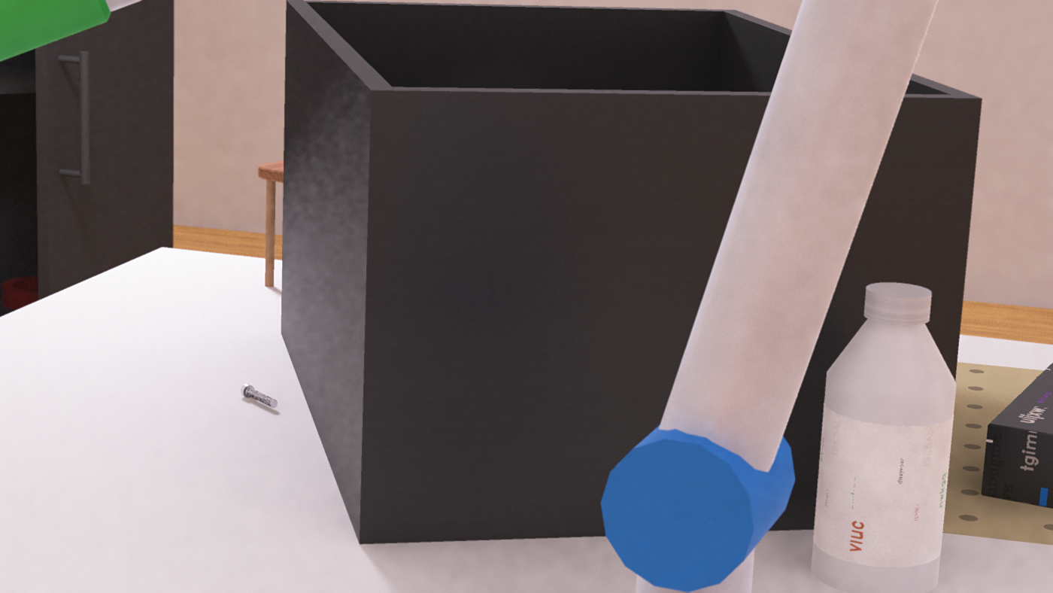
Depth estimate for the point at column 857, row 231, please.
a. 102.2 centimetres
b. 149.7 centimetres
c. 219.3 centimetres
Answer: a.
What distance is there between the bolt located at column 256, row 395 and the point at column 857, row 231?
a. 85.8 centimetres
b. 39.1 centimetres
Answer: b.
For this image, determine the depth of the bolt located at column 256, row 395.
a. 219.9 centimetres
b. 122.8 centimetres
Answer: b.
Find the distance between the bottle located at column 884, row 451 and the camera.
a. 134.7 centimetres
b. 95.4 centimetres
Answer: b.
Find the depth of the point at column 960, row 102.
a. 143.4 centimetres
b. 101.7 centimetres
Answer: b.
